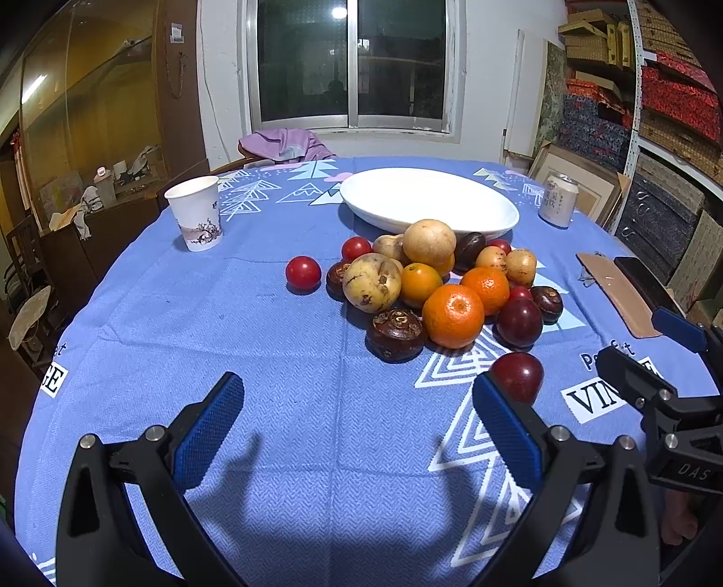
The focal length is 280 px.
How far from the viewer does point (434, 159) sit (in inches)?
25.39

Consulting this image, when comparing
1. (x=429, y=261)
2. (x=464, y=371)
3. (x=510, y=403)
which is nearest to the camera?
(x=510, y=403)

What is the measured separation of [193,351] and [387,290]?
0.16 m

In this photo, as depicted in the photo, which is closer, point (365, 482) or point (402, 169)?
point (365, 482)

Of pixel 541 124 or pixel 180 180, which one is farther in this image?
pixel 541 124

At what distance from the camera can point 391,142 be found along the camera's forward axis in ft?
4.30

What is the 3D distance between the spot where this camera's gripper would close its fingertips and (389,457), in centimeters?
6.0

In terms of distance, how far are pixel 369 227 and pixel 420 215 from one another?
3.11 inches

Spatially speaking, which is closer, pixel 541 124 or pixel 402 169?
pixel 402 169

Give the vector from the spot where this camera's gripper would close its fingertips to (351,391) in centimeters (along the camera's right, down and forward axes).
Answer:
(-0.4, 2.6, 4.5)

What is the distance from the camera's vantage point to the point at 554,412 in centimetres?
14.9

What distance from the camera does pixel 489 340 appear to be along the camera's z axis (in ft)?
0.68

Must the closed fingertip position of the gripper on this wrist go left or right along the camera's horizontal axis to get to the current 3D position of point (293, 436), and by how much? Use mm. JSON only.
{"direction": "left", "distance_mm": 38}

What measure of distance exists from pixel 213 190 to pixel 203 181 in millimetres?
46

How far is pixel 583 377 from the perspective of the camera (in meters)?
0.17

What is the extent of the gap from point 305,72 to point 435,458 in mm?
1660

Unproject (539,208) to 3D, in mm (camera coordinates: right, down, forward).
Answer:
(337, -165, 414)

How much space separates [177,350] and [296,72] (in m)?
1.57

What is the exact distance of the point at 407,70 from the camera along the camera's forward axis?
1.13 m

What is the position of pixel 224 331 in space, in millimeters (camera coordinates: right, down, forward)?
(-111, 28, 214)

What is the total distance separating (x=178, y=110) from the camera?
83.0cm

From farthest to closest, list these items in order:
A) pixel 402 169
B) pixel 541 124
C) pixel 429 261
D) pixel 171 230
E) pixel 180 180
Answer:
pixel 541 124, pixel 180 180, pixel 402 169, pixel 171 230, pixel 429 261

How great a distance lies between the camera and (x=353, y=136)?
128.6cm

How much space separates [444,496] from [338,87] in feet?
5.38

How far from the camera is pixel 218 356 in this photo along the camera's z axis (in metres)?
0.19

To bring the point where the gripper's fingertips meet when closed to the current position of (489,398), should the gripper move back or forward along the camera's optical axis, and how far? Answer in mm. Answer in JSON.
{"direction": "back", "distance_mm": 40}

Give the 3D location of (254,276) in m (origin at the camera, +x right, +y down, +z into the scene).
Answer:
(-0.105, -0.022, 0.271)
